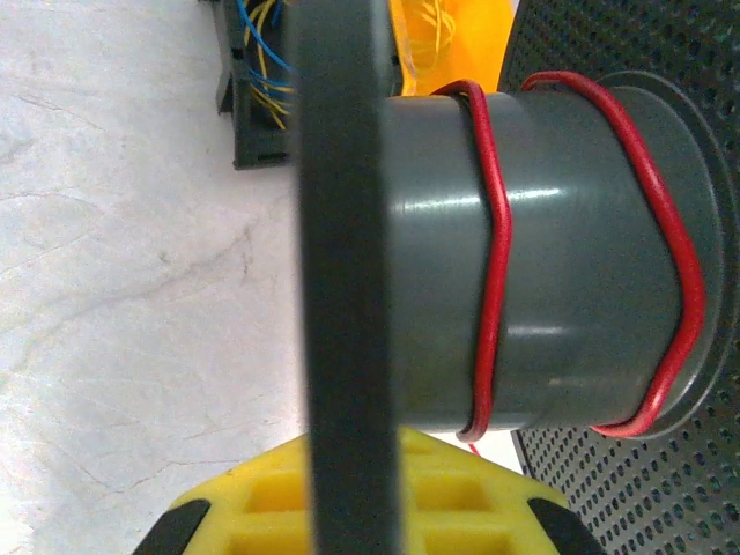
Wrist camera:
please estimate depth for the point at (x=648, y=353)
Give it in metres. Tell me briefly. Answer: The camera is separated from the point at (x=648, y=353) by 0.082 metres.
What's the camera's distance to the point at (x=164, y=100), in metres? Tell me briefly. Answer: The point at (x=164, y=100) sits 0.331 metres from the camera.
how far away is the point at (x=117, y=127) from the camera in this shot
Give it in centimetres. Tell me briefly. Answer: Along the camera's viewing axis, the point at (x=117, y=127) is 31.6 centimetres out.
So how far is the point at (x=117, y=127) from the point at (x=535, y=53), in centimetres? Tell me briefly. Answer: distance from the point at (x=117, y=127) to the point at (x=535, y=53) is roughly 28.7 centimetres
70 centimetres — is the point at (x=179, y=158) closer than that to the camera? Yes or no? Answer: Yes.
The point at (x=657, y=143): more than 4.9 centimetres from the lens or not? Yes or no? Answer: Yes.
